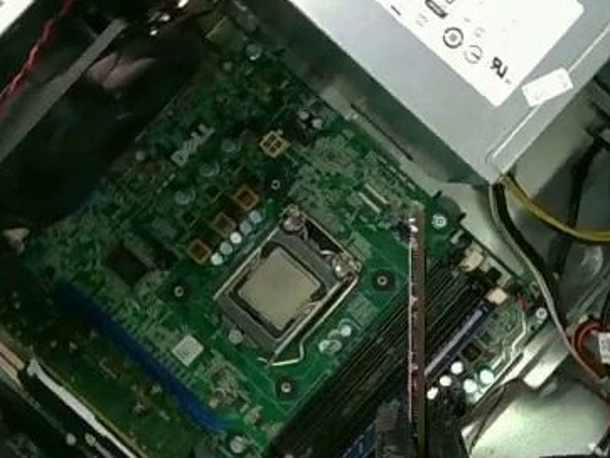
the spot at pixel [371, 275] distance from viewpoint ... 35.2 centimetres.
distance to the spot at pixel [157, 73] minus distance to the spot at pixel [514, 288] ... -6.1 centimetres.
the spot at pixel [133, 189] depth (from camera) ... 35.8 centimetres.
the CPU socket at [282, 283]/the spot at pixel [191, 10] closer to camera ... The spot at pixel [191, 10].
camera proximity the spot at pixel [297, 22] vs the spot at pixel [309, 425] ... The spot at pixel [297, 22].
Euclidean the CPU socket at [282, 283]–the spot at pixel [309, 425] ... 7.5 centimetres.
